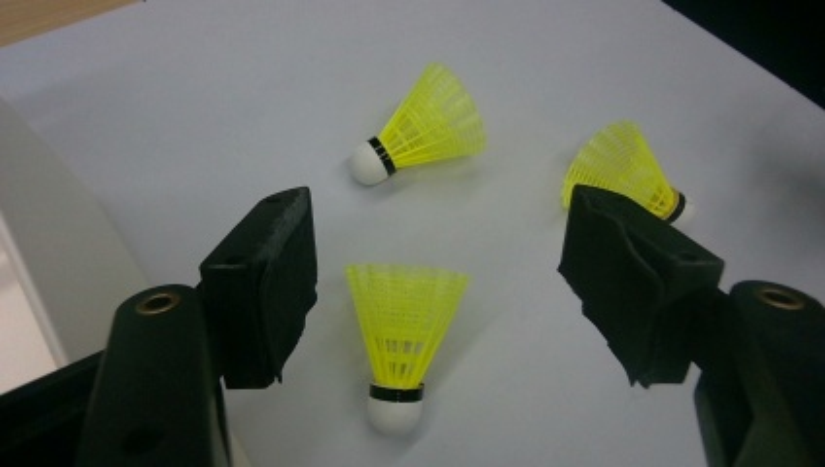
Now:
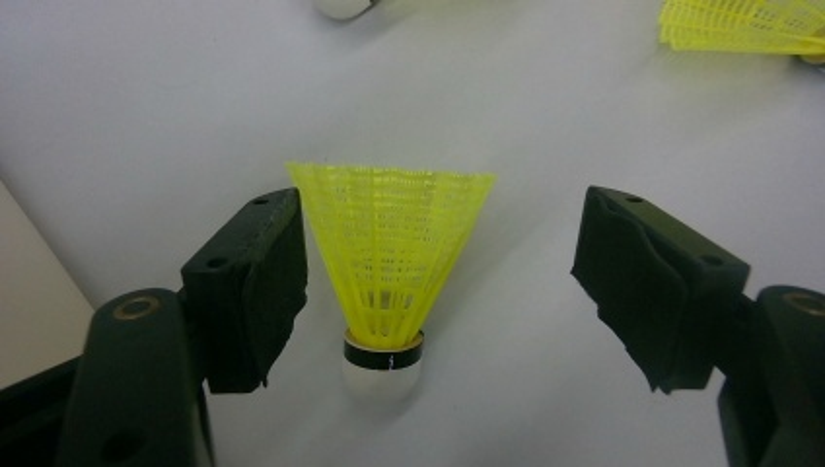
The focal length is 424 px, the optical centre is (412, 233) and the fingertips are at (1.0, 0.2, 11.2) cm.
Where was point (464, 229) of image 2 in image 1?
[454, 307]
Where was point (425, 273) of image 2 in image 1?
[429, 332]
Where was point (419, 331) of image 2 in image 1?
[422, 380]
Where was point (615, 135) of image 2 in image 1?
[542, 259]
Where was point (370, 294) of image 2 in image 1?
[391, 345]
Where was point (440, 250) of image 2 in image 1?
[439, 317]
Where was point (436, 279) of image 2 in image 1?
[436, 341]
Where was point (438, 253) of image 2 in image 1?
[438, 320]
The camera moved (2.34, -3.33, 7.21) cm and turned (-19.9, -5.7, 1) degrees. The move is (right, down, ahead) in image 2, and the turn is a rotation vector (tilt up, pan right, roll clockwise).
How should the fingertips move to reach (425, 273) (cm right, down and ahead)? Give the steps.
Match in image 1: (429, 332)
Lens distortion: small
Without the rotation = (429, 332) rotated by (19.9, 5.7, -1) degrees = (472, 182)
Shift in y = 182 - 273 = -91 px
Pixels from centre = 182 - 233 = -51 px
Depth = (focal length * move down - pixels from centre * move ahead) / shift = (424 * (-3.33) - (-51) * 7.21) / (-91) = (-1411.92 - (-367.71)) / (-91) = -1044.21 / (-91) = 11.5 cm
Right of the camera = (x - centre x) * depth / focal length = (425 - 412) * 11.5 / 424 = 0.4 cm
Down from the camera = (y - centre y) * depth / focal length = (273 - 233) * 11.5 / 424 = 1.1 cm
From the fingertips = (right, down, depth) - fingertips = (0.4, 1.1, 11.5) - (1.0, 0.2, 11.2) = (-0.6, 0.9, 0.3) cm
Would closing now pinch that exact spot? yes
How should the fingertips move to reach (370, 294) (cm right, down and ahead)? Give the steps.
Match in image 1: (391, 345)
Lens distortion: small
Without the rotation = (391, 345) rotated by (19.9, 5.7, -1) degrees = (434, 195)
Shift in y = 195 - 294 = -99 px
Pixels from centre = 195 - 233 = -38 px
Depth = (focal length * move down - pixels from centre * move ahead) / shift = (424 * (-3.33) - (-38) * 7.21) / (-99) = (-1411.92 - (-273.98)) / (-99) = -1137.94 / (-99) = 11.5 cm
Right of the camera = (x - centre x) * depth / focal length = (370 - 412) * 11.5 / 424 = -1.1 cm
Down from the camera = (y - centre y) * depth / focal length = (294 - 233) * 11.5 / 424 = 1.7 cm
From the fingertips = (right, down, depth) - fingertips = (-1.1, 1.7, 11.5) - (1.0, 0.2, 11.2) = (-2.1, 1.5, 0.3) cm
Would closing now pinch that exact spot? maybe
